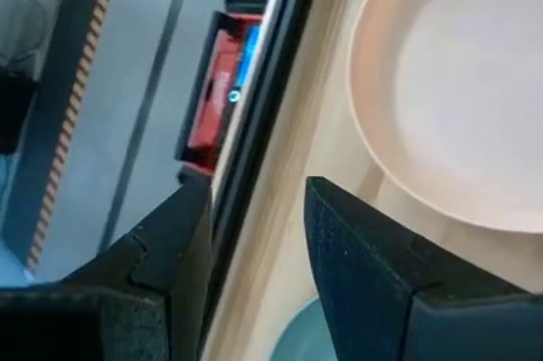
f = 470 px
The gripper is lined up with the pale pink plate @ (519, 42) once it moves 154 millimetres to the right and 7 millimetres up.
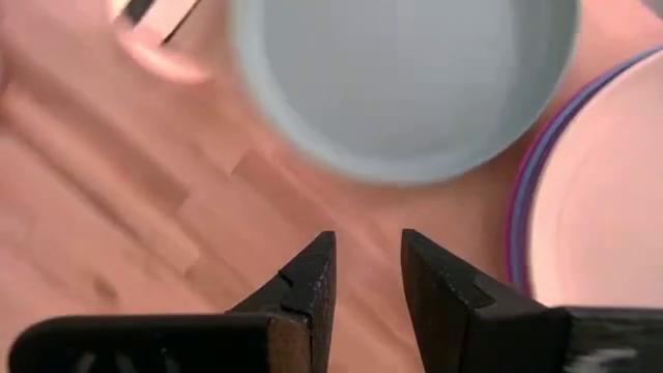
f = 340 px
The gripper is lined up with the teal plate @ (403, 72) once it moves 29 millimetres to the right and 50 millimetres up.
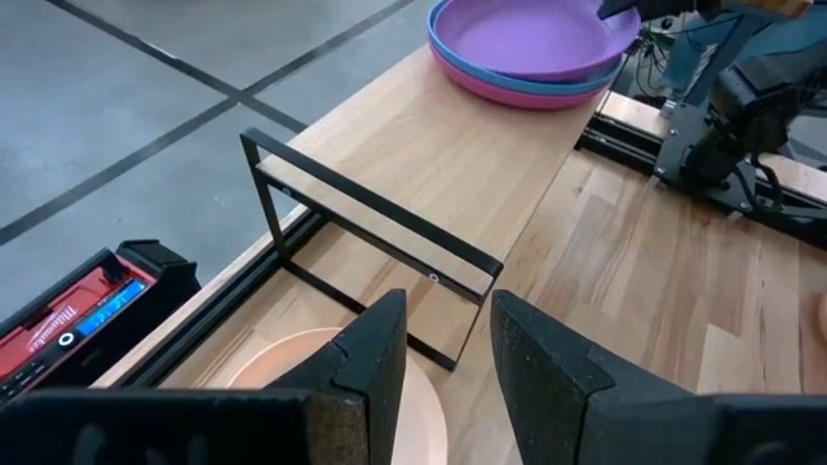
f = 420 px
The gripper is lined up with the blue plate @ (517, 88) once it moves 78 millimetres to the right and 52 millimetres up.
